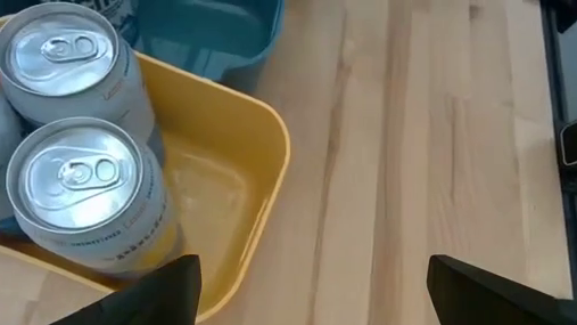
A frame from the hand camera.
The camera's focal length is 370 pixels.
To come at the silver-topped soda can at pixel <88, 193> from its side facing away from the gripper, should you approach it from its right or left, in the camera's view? left
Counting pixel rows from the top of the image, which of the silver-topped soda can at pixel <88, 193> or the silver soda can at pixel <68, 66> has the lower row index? the silver soda can
